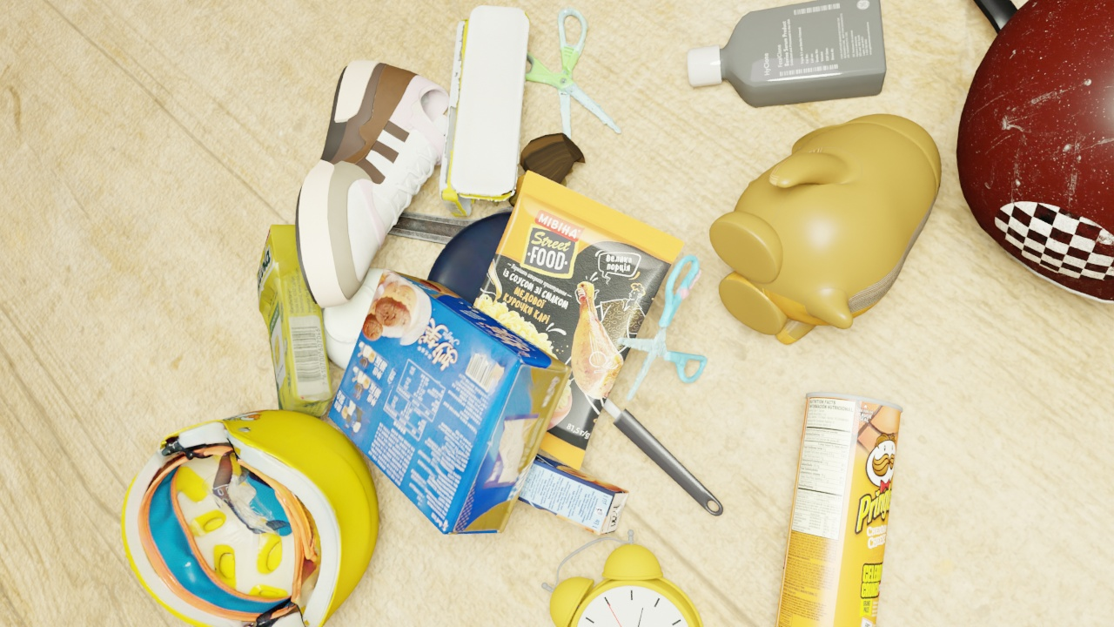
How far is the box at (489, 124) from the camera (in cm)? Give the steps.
Edges: (488, 5), (468, 216)
True size ≈ 21.5 cm
Size in the image = √((488 - 468)² + (216 - 5)²) = 212 px
Focal length ≈ 800 px
Distance = focal length · true size / size in the image = 800 · 21.5 / 212 = 81.1 cm
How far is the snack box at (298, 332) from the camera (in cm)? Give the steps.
Edges: (274, 224), (313, 416)
True size ≈ 19.3 cm
Size in the image = √((313 - 274)² + (416 - 224)²) = 196 px
Distance = focal length · true size / size in the image = 800 · 19.3 / 196 = 78.8 cm
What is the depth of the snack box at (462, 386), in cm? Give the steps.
Edges: (517, 334), (436, 528)
True size ≈ 18.3 cm
Size in the image = √((517 - 436)² + (528 - 334)²) = 210 px
Distance = focal length · true size / size in the image = 800 · 18.3 / 210 = 69.7 cm
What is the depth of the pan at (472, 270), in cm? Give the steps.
Edges: (433, 264), (722, 509)
True size ≈ 34.9 cm
Size in the image = √((722 - 433)² + (509 - 264)²) = 379 px
Distance = focal length · true size / size in the image = 800 · 34.9 / 379 = 73.7 cm
